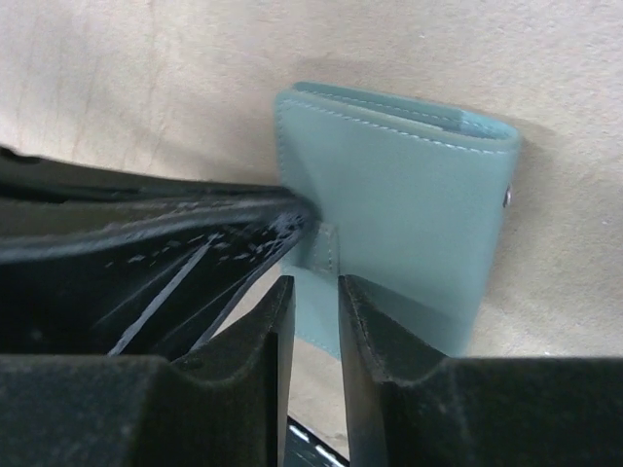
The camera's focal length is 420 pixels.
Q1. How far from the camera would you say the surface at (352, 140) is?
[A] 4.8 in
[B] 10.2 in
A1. [A]

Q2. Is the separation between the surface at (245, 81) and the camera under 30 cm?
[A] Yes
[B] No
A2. [A]

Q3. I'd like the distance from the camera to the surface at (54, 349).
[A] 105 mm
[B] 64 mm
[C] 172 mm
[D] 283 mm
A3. [A]

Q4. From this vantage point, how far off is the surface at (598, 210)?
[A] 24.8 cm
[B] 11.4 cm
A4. [B]

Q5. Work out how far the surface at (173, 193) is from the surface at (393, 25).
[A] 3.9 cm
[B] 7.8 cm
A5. [B]

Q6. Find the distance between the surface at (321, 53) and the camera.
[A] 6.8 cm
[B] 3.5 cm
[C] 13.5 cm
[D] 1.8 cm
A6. [C]

